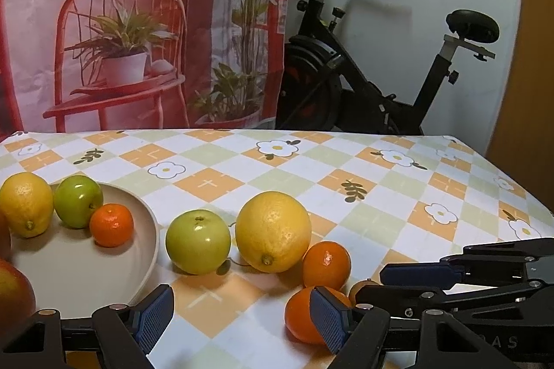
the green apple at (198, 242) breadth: 4.7 centimetres.
